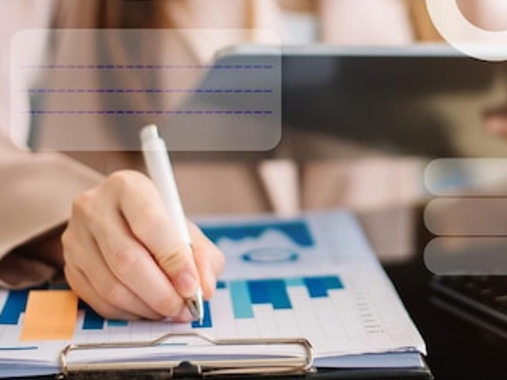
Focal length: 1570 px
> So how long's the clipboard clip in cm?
Approx. 11.4 centimetres.
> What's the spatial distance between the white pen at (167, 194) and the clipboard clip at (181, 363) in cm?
Approx. 10.1 centimetres.
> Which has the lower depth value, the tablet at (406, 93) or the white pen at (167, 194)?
The white pen.
